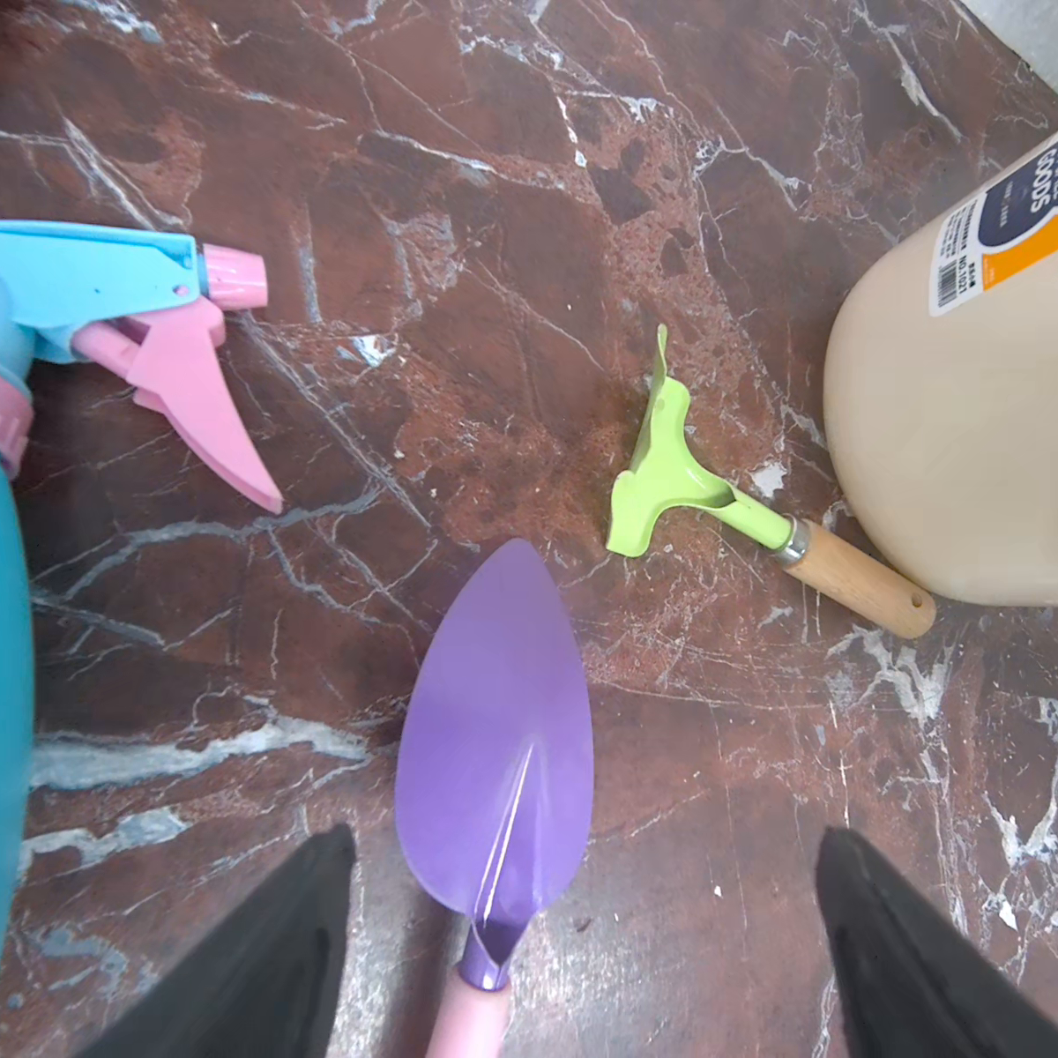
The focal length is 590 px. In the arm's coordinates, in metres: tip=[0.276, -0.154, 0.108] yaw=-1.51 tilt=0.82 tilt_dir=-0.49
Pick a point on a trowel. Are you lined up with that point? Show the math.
Trowel: at (494, 733)
Where the gripper would land if it went straight down: (450, 781)
Gap right in the picture: about 0.013 m
Gap up in the picture: about 0.010 m
Picture right, in the arm's axes = (cos(yaw), sin(yaw)) = (cos(-1.51), sin(-1.51)) = (0.061, -0.998)
Picture up, in the arm's axes = (-sin(yaw), cos(yaw)) = (0.998, 0.061)
Move = gap right * picture right + gap up * picture up = 0.013 * (0.061, -0.998) + 0.010 * (0.998, 0.061) = (0.011, -0.012) m
Goal = tip + move = (0.276, -0.154) + (0.011, -0.012) = (0.287, -0.166) m
Length of the move = sqrt(0.011^2 + (-0.012)^2) = 0.016 m
Lined up (within 0.02 m)? 0.016 < 0.02, so yes
